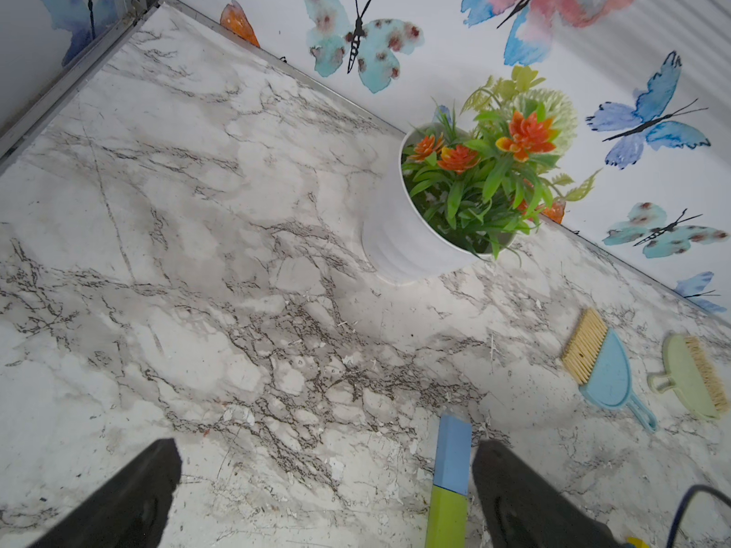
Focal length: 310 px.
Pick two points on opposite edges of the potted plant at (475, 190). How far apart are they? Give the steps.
True span ≈ 12.0 cm
Edges: (429, 123), (511, 240)
Span in pixels = sqrt((511 - 429)^2 + (240 - 123)^2) = 143 px
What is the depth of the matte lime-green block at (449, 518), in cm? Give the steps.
True span ≈ 3.4 cm
Edges: (428, 516), (466, 520)
Span in pixels = sqrt((466 - 428)^2 + (520 - 516)^2) = 38 px
Depth = focal length * true span / span in pixels = 310 * 3.4 / 38 = 27.7 cm
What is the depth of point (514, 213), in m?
0.223
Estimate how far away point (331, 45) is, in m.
0.410
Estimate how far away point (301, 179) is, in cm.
36.7
